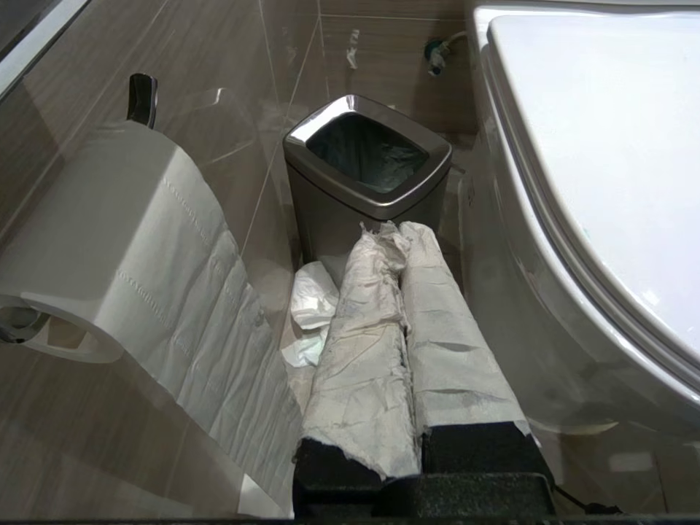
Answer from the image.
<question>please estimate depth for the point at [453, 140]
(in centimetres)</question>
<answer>Roughly 113.4 centimetres</answer>
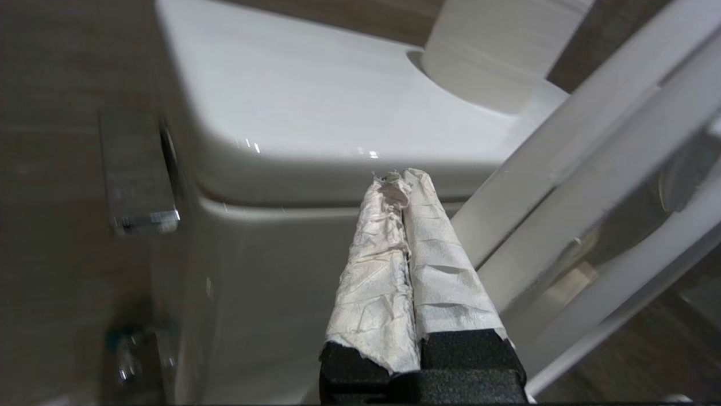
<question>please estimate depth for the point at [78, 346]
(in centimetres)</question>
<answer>Roughly 58.2 centimetres</answer>
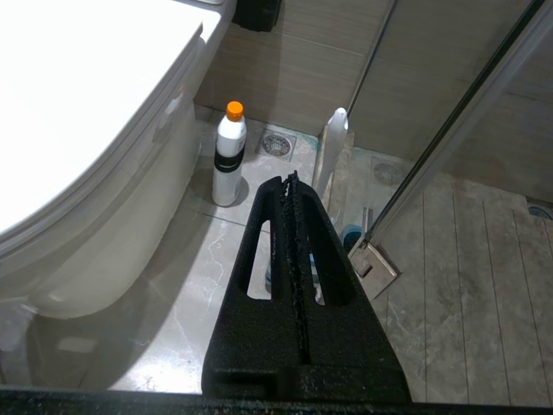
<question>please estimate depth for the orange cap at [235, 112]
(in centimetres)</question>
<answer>Roughly 70.3 centimetres</answer>
